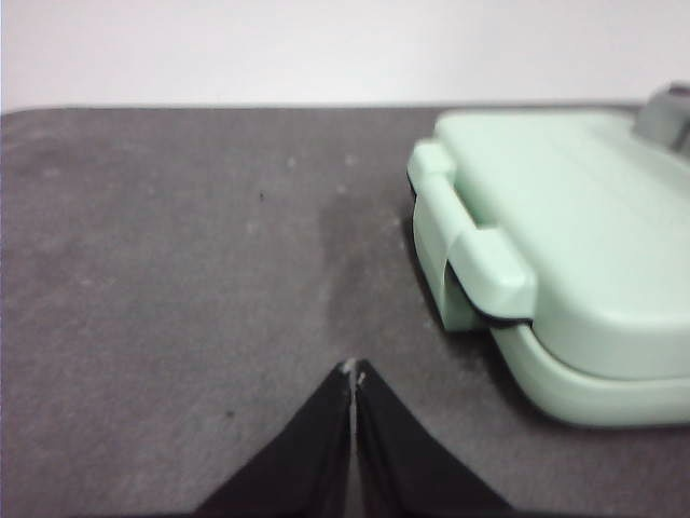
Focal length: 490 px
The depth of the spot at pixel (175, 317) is 12.2 inches.
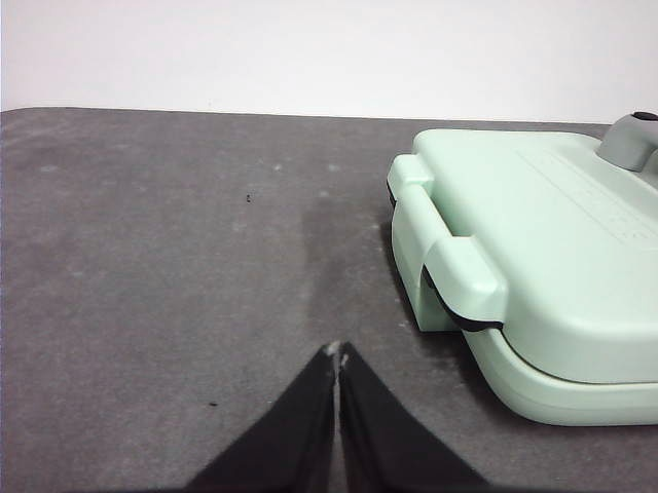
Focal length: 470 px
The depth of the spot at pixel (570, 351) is 7.8 inches.
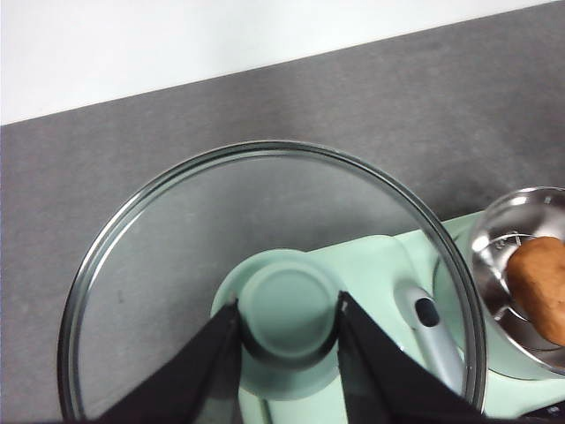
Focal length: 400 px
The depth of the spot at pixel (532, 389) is 14.4 inches.
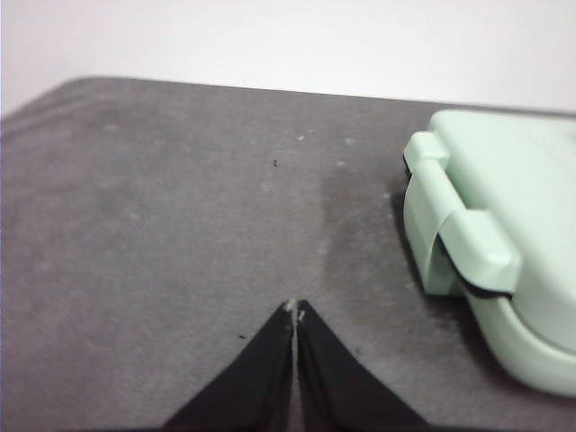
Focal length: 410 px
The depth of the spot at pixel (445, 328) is 10.8 inches.
